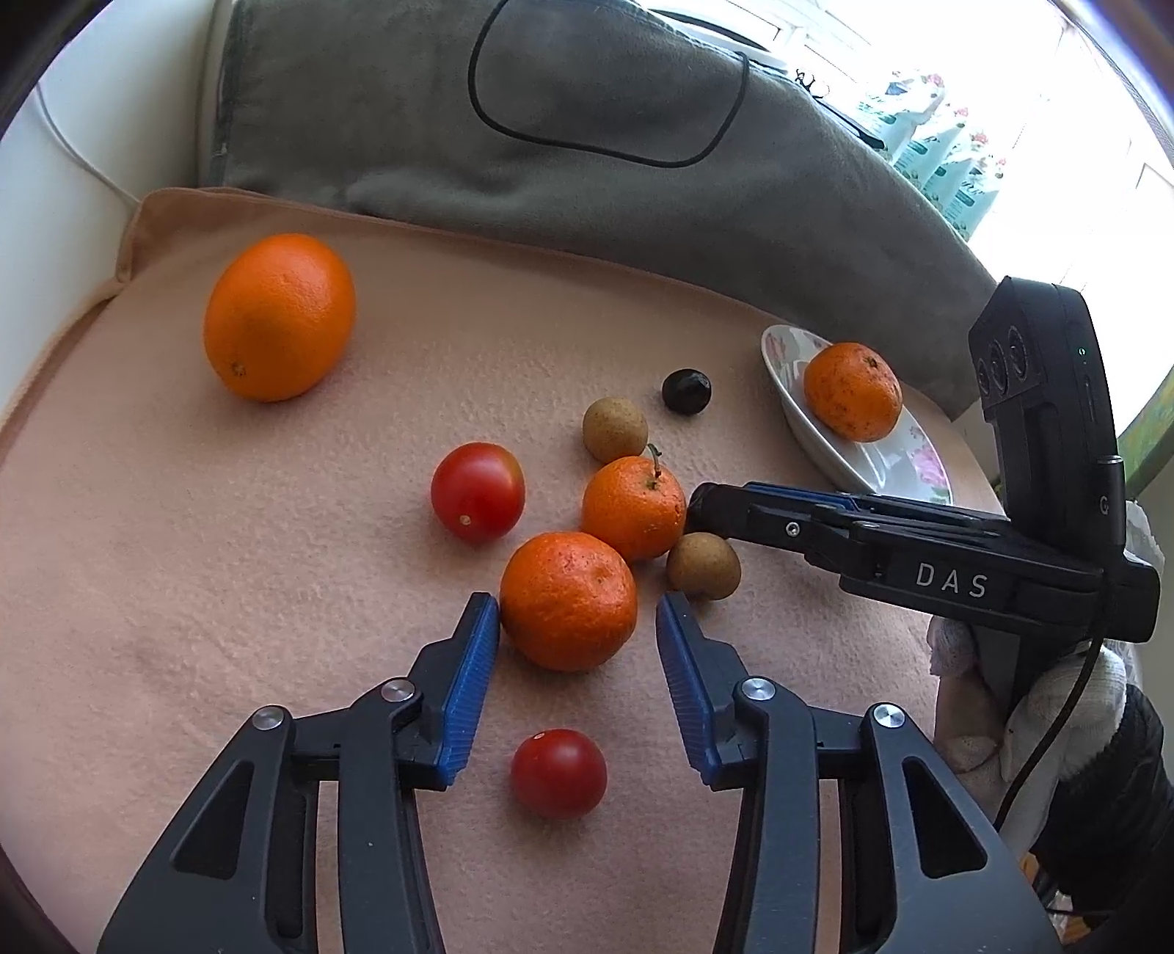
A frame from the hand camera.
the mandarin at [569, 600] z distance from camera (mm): 112
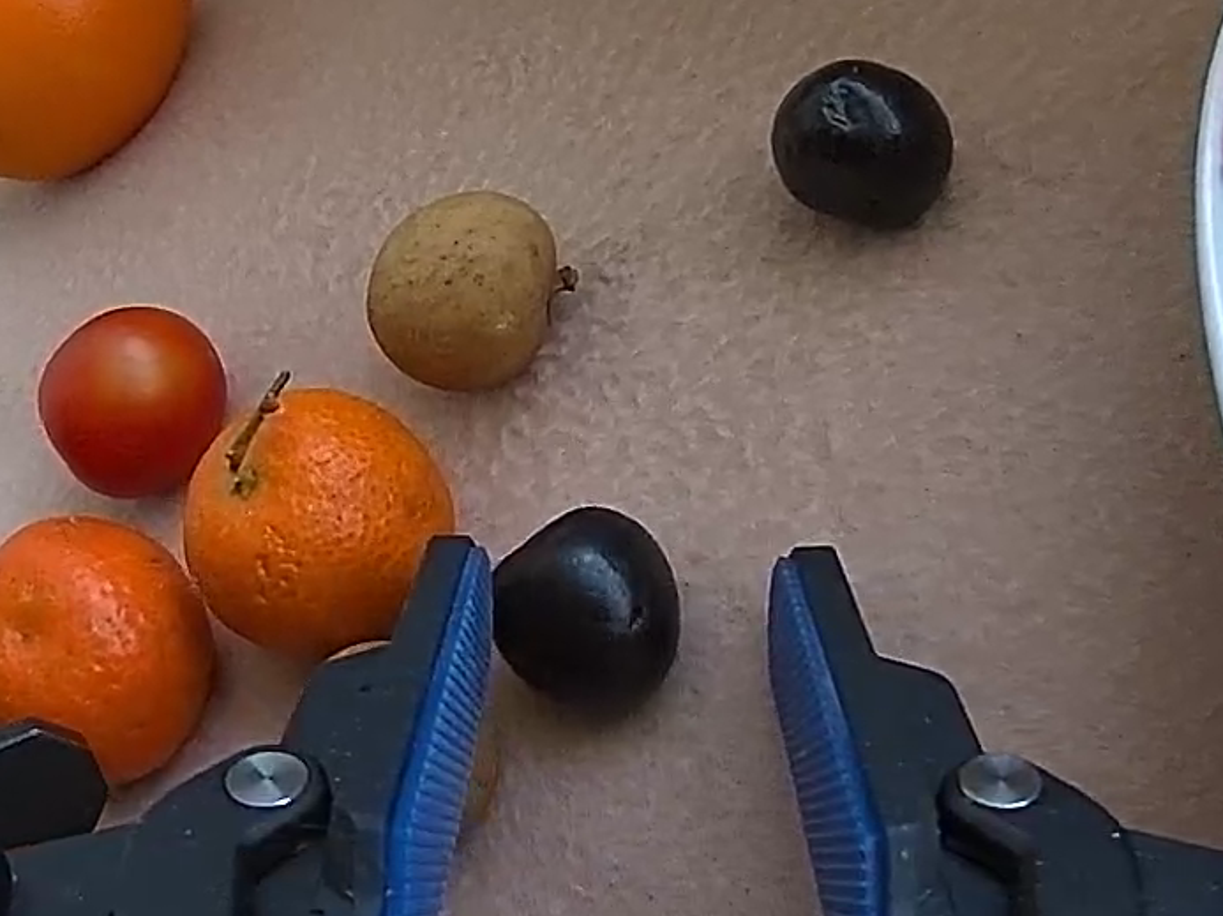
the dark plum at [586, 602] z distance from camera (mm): 121
